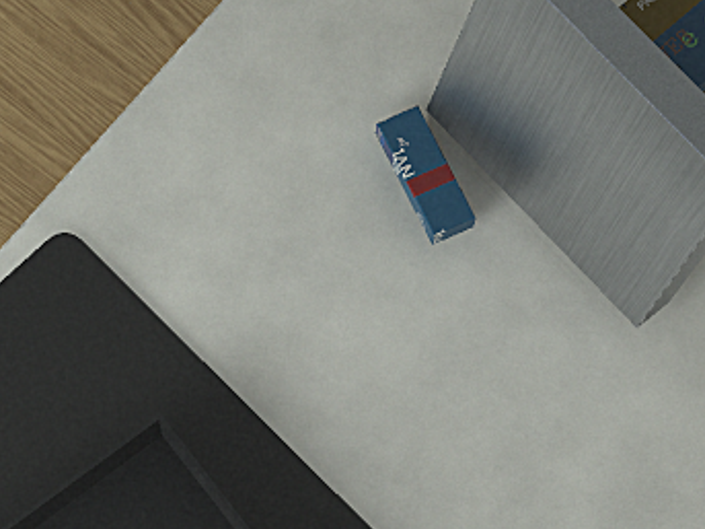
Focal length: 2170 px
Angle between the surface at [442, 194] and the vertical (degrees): 90
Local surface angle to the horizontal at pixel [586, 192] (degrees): 76
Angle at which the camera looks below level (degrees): 71
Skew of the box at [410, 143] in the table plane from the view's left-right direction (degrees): 65
